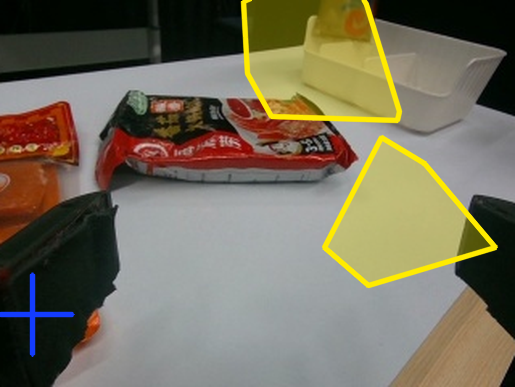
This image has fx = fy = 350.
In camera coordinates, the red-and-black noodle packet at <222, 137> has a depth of 29.2 centimeters.
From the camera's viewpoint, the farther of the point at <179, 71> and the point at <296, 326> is the point at <179, 71>.
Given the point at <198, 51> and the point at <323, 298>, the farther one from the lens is the point at <198, 51>.
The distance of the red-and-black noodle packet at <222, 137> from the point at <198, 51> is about 246.0 centimeters.
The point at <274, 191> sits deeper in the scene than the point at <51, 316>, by 23.4 centimeters.
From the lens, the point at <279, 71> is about 57.7 centimeters away.
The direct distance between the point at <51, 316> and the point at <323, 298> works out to 17.1 centimeters.
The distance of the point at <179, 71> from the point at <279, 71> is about 16.3 centimeters.
